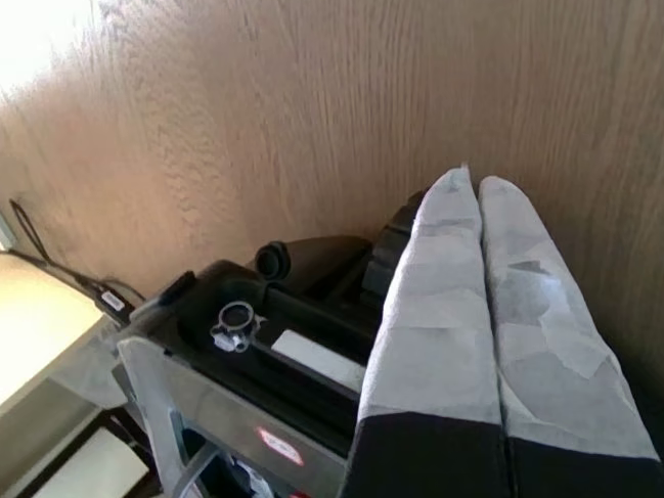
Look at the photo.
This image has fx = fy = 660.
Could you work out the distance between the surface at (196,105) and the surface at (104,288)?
65.9 centimeters
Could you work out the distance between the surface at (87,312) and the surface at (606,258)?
106.7 centimeters
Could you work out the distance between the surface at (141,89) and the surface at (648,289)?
56.5 centimeters
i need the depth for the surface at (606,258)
48.9 centimeters
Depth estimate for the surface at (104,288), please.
126.8 centimeters
